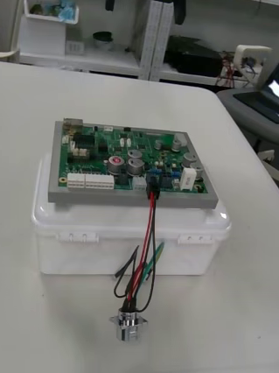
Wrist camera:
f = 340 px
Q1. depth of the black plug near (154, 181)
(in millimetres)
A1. 386 millimetres

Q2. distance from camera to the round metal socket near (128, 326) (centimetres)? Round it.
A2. 35 centimetres

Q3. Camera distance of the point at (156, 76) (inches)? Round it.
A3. 115 inches

